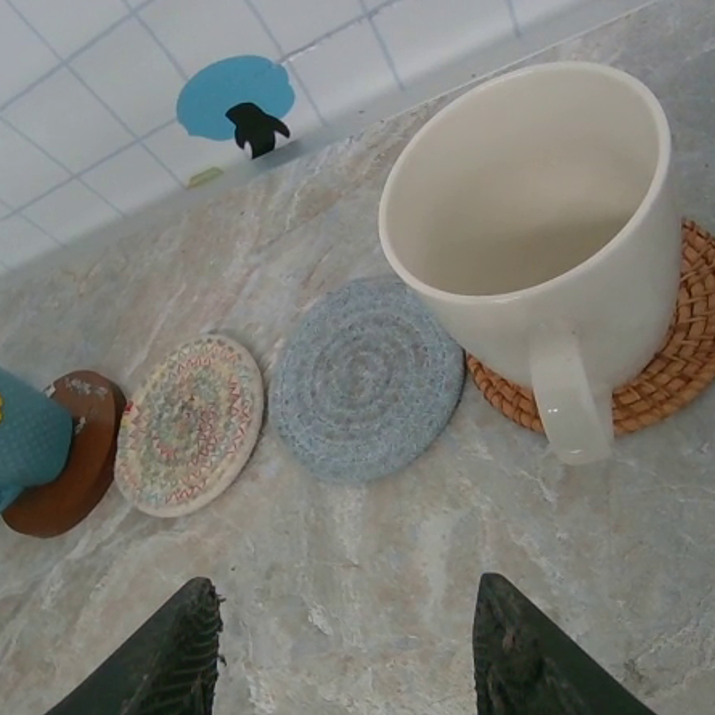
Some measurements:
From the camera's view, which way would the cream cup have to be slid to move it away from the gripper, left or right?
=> right
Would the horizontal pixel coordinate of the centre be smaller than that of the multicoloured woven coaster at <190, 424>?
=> no
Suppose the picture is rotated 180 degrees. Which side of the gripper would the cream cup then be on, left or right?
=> left
